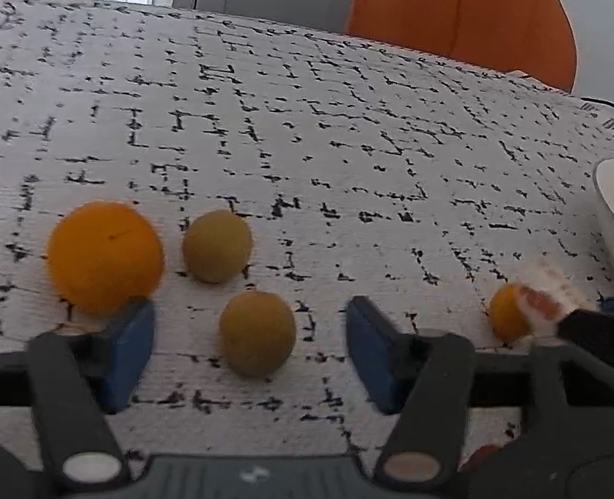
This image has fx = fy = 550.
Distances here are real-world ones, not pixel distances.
point (177, 126) to point (242, 10) straight line ... 149 centimetres
estimated depth of point (327, 3) ... 165 centimetres
point (290, 85) camera distance ... 37 centimetres
closer: point (177, 126) or point (56, 158) ... point (56, 158)
deeper of point (122, 28) and point (242, 10) ... point (242, 10)
est. distance point (290, 85) to point (56, 158) ... 19 centimetres
point (50, 440) z-depth ... 6 centimetres
